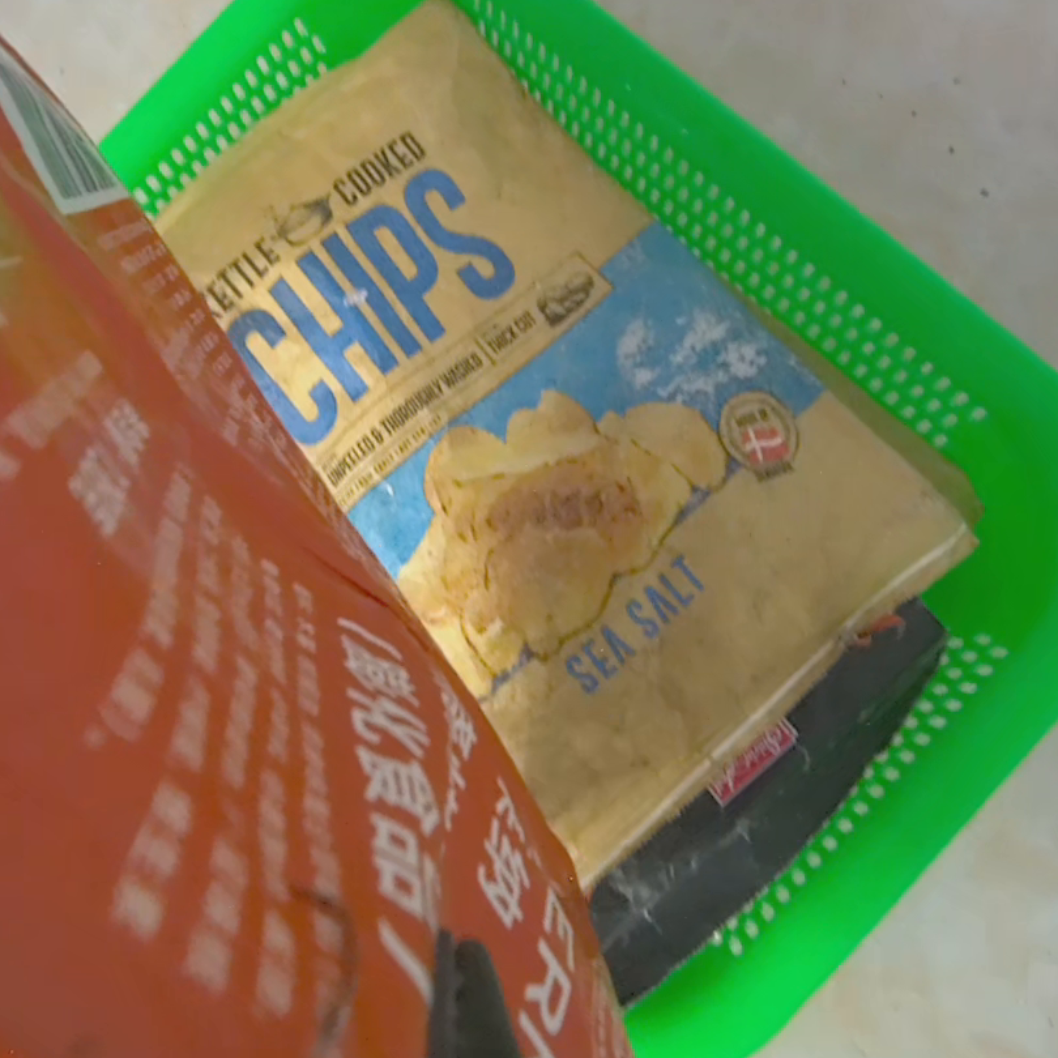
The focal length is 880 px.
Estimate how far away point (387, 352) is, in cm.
31.9
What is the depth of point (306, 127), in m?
0.348
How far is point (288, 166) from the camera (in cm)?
34.5
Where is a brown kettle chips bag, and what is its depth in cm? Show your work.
Position in the image: (638, 517)
Endpoints: (271, 116), (782, 710)
Size in pixels = √((782 - 271)² + (710 - 116)²) = 784 px
True size ≈ 28.2 cm
Distance = focal length × true size / size in pixels = 880 × 28.2 / 784 = 31.7 cm
